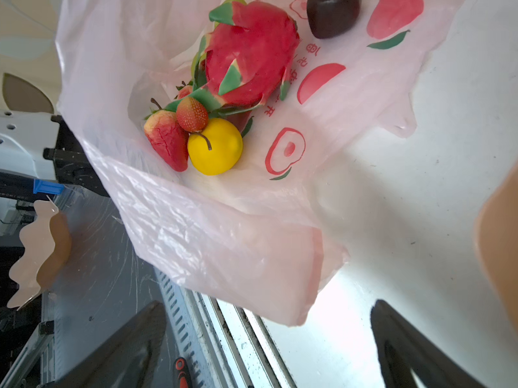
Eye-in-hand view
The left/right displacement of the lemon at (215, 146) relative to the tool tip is 5.9 cm to the left.
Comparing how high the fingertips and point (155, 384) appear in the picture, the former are higher.
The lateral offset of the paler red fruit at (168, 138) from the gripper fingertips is 11.5 cm to the left.
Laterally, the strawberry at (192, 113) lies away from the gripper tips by 8.1 cm to the left.
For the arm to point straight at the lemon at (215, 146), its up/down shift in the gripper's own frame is 1.7 cm up.
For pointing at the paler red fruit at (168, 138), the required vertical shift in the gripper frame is up.
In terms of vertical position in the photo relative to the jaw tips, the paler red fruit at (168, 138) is further up.
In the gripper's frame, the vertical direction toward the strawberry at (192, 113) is up.
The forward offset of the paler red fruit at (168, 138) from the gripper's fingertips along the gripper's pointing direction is 19.4 cm.
